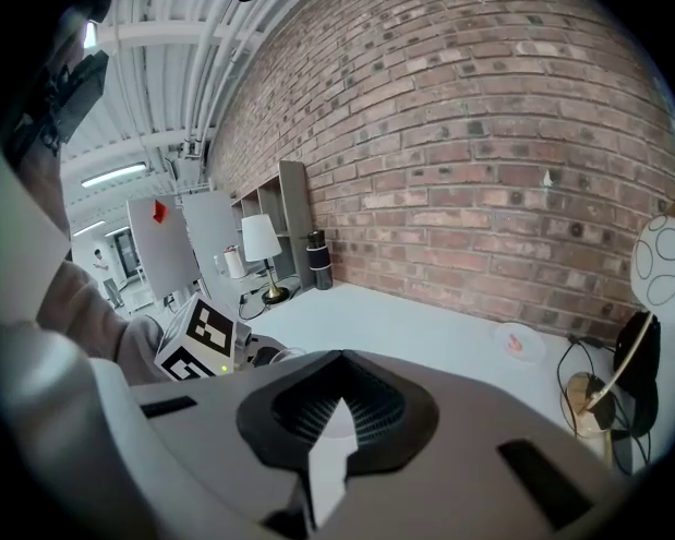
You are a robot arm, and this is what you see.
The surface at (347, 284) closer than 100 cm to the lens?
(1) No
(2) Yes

2

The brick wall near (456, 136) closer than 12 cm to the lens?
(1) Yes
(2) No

2

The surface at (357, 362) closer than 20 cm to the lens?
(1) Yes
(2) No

1

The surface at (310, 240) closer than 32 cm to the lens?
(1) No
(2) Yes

1

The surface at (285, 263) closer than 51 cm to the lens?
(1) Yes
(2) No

2

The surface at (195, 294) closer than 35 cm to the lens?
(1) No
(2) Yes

2

